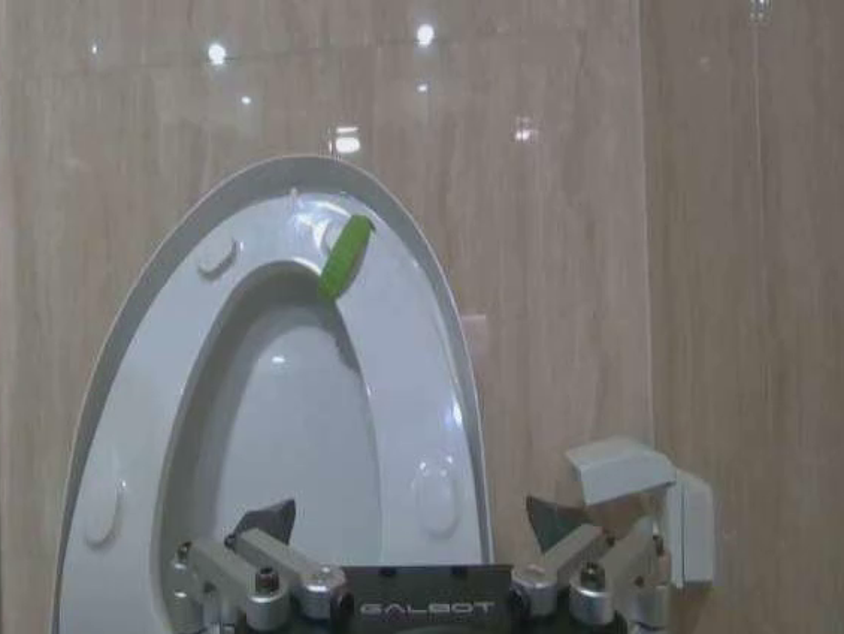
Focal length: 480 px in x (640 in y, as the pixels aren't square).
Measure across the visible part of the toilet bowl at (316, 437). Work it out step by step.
Real size ~ 37.1 cm
Edges: (76, 437), (480, 437)
Size in pixels = 480 - 76 = 404 px
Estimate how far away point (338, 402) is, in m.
0.490
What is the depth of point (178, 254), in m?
0.501
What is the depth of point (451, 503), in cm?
38.8
